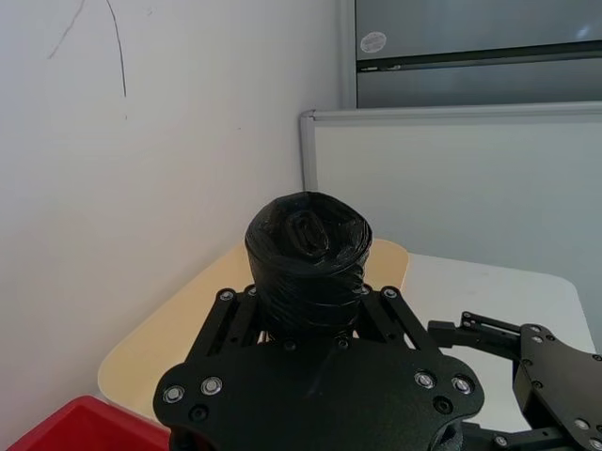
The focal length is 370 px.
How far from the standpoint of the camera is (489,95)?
0.861 meters

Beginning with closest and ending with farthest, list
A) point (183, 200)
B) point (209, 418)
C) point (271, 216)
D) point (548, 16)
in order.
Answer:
point (209, 418)
point (271, 216)
point (183, 200)
point (548, 16)

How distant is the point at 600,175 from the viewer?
60.8 centimetres

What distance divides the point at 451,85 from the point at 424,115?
0.291 metres

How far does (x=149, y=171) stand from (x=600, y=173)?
0.700 metres

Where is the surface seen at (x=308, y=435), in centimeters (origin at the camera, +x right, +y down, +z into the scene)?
(0.3, 6.1, 10.8)

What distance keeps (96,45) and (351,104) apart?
0.626 m

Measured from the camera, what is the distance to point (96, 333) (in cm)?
42.2

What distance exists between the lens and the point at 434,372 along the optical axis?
0.412 ft

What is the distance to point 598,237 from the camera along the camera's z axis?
0.647m

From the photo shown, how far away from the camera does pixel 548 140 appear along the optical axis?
0.614m

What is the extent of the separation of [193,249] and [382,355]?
45.4cm

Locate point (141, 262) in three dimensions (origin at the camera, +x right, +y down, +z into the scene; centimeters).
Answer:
(-19.9, 4.5, 46.4)

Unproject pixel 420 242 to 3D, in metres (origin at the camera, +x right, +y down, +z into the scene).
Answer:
(0.252, 0.033, 0.772)

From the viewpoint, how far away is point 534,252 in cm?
70.1

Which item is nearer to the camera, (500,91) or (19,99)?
(19,99)

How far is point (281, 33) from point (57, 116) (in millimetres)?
415

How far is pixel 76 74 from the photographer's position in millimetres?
352

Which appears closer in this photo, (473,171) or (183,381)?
(183,381)

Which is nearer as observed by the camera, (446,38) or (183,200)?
(183,200)

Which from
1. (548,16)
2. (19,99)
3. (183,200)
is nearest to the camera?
(19,99)

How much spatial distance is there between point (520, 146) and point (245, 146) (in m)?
0.471

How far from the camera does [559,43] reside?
2.577 feet
